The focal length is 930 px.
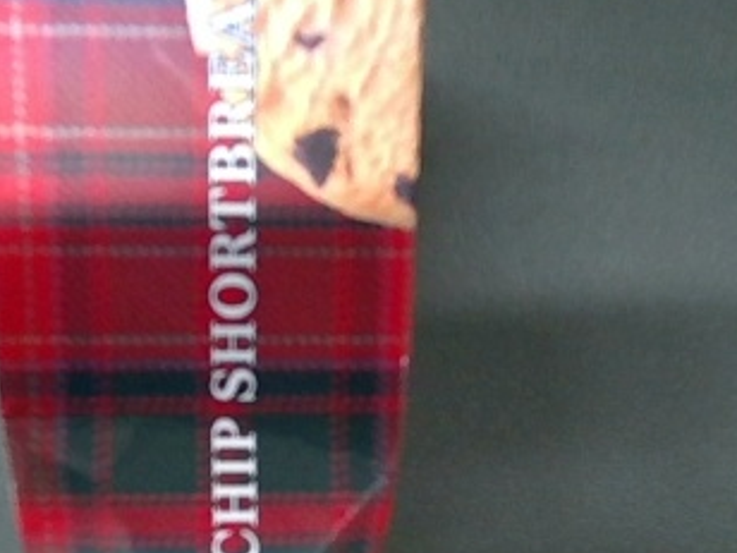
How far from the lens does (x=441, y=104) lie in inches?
6.77

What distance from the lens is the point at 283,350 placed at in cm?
7.6

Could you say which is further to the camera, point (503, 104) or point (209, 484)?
point (503, 104)

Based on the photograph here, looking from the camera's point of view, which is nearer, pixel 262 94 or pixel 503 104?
pixel 262 94

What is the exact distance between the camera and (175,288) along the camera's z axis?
7.5 centimetres

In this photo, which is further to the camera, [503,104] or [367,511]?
[503,104]

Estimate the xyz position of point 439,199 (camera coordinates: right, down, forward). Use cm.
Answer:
(1.2, -1.3, 17.2)

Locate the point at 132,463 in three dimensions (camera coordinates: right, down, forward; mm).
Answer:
(-20, 16, 75)

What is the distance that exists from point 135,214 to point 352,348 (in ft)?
0.068

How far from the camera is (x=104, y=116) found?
0.073 meters

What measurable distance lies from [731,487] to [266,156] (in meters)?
0.139

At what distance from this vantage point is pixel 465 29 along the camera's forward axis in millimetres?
172

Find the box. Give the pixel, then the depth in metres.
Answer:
(204, 343), 0.075 metres

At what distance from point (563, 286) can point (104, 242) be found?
0.380 ft

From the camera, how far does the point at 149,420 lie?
7.5 cm

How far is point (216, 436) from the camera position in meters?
0.076

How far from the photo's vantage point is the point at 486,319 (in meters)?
0.173
